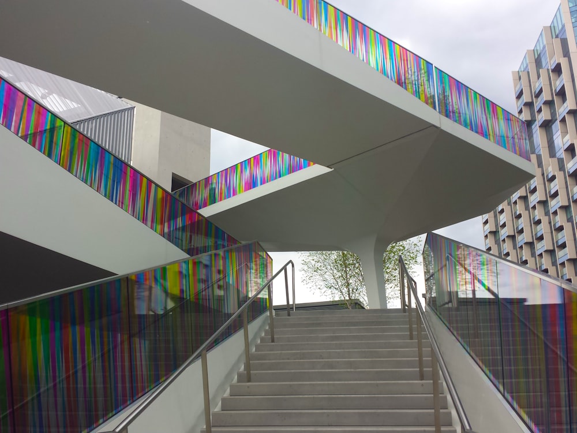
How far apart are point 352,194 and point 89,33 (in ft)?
28.8

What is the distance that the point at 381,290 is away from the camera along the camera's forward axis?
17.7 meters

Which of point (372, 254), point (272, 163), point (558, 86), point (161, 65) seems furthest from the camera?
point (558, 86)

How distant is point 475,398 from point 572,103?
46.7 metres

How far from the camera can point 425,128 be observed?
10.1 metres

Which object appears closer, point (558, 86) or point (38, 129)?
point (38, 129)

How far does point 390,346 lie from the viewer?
674 centimetres

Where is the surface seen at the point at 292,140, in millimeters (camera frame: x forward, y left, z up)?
(10203, -73, 1473)

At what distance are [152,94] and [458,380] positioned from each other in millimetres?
5820

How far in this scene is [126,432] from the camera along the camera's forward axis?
2.88 metres

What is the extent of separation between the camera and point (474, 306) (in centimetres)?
472

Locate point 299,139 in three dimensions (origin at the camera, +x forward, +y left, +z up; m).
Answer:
(10.21, -0.21, 1.50)

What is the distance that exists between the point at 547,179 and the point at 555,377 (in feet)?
167

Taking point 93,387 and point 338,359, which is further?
point 338,359

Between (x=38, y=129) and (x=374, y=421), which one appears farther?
(x=38, y=129)

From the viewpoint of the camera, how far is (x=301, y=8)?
306 inches

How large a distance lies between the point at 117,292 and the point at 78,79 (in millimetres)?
4174

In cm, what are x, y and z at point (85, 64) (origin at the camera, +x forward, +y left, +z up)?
(707, 274, 204)

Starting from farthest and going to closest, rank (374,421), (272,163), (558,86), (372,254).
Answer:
(558,86) > (372,254) > (272,163) > (374,421)

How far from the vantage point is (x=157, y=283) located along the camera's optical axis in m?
5.25

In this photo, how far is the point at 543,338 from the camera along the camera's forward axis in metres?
2.97

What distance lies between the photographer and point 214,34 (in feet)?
21.7

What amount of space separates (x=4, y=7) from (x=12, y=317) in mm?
4121
